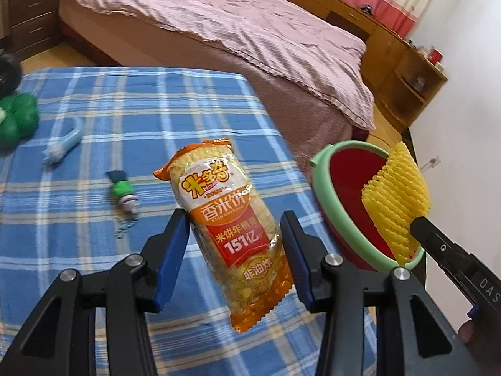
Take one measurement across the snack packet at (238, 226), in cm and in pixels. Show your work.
Actual size ≈ 3.9 cm
Edge pixels: (199, 247), (269, 211)
Apparent size = √((269 - 199)² + (247 - 211)²) = 79 px
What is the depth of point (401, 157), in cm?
16.0
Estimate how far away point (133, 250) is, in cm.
18.8
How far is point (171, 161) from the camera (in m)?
0.125
